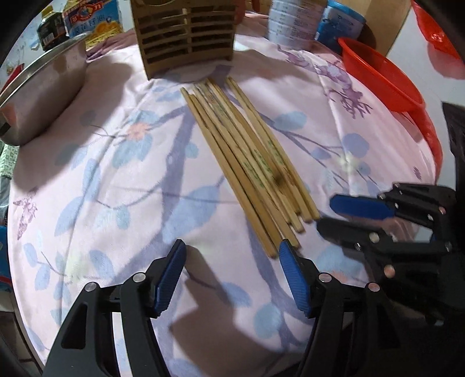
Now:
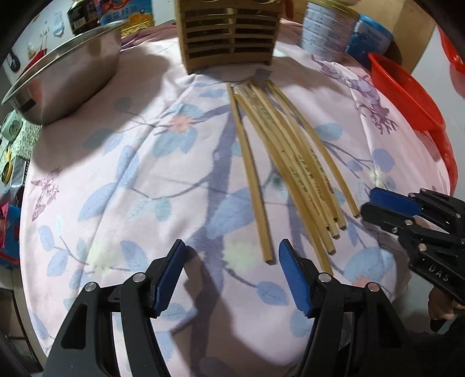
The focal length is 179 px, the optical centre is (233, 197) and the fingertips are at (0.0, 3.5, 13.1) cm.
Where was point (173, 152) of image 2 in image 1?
[130, 161]
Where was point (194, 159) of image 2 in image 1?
[149, 166]
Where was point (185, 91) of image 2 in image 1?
[144, 98]
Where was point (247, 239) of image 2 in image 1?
[202, 240]
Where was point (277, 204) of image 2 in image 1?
[231, 203]
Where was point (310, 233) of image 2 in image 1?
[269, 229]
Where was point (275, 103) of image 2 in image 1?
[233, 98]
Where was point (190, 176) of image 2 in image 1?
[145, 183]
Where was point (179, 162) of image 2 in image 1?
[136, 170]
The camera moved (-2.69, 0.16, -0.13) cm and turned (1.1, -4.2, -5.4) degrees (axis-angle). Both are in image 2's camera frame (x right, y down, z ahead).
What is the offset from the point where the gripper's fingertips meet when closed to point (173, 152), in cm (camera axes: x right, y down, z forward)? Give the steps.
Match in image 1: (130, 161)
Lens distortion: too large to triangulate
Depth ~ 15.4 cm
Right of the camera ~ -5.5 cm
Down from the camera ~ -4.1 cm
From the fingertips = (right, down, depth) - fingertips = (-5.5, -4.1, 15.4) - (0.0, 3.5, 13.1) = (-5.5, -7.6, 2.3) cm
Is that point where the fingertips would close? no
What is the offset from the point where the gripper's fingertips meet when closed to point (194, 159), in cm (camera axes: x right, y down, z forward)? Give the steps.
Match in image 1: (149, 166)
Lens distortion: too large to triangulate
Depth ~ 15.2 cm
Right of the camera = (x - centre x) * depth / focal length = (194 - 233) * 15.2 / 179 = -3.3 cm
Down from the camera = (y - centre y) * depth / focal length = (159 - 197) * 15.2 / 179 = -3.2 cm
From the fingertips = (right, down, depth) - fingertips = (-3.3, -3.2, 15.2) - (0.0, 3.5, 13.1) = (-3.3, -6.7, 2.1) cm
Is that point where the fingertips would close? no
